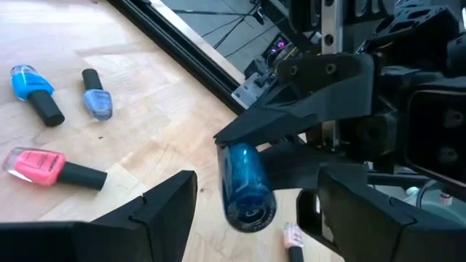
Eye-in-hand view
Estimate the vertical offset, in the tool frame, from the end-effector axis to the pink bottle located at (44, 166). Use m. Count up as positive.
-0.023
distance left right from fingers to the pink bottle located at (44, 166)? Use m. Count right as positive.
-0.146
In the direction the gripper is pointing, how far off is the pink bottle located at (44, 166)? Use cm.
5.1
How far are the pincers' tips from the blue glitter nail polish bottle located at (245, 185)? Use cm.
2.6
